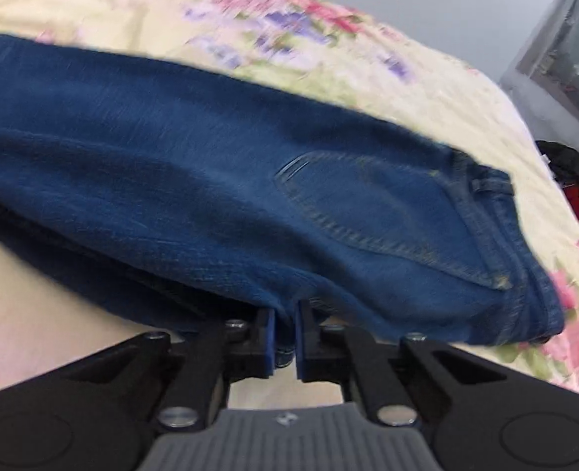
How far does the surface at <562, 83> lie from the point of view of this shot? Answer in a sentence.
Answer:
The camera is 166.7 cm from the surface at <562, 83>.
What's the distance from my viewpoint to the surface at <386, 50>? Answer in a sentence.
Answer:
It's about 60.8 cm away.
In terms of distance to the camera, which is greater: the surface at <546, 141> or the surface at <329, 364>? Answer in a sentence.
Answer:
The farther one is the surface at <546, 141>.
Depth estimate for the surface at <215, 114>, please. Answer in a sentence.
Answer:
It's 28.3 cm away.
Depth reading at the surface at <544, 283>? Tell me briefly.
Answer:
About 27.4 cm.
